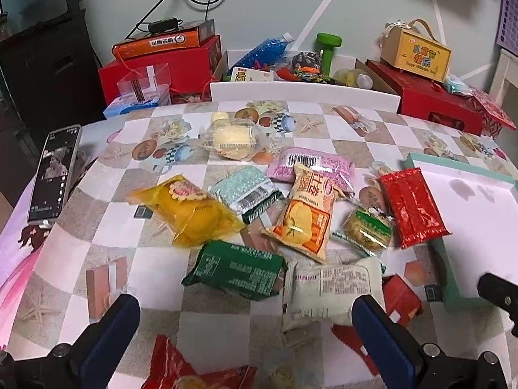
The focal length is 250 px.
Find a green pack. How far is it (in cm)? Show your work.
Location: (244, 271)
Opposite edges: (196, 261), (276, 278)
Size in pixels = sqrt((276 - 196)^2 + (278 - 261)^2) = 82 px
Real size: about 7.1 cm
Distance = focal length * real size / size in pixels = 250 * 7.1 / 82 = 21.6 cm
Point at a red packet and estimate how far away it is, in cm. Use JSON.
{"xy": [409, 197], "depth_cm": 24.8}
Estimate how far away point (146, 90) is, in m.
0.52
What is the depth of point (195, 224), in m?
0.22
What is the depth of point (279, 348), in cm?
18.8
